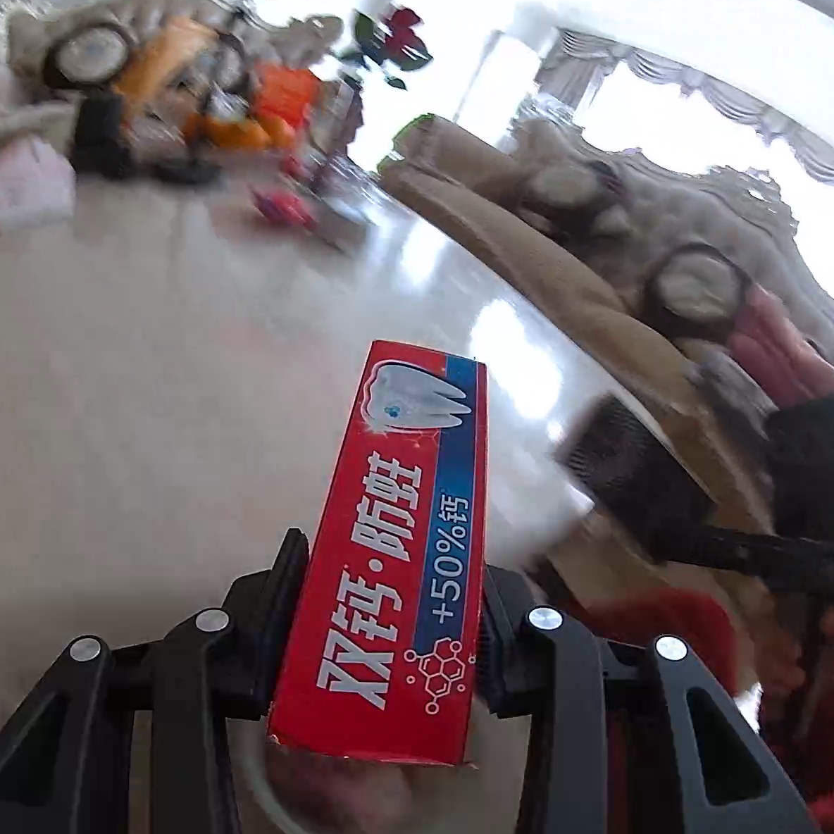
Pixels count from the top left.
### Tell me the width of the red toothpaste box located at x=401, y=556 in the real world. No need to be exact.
~3 centimeters

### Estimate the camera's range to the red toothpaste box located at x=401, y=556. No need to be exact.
~8 centimeters

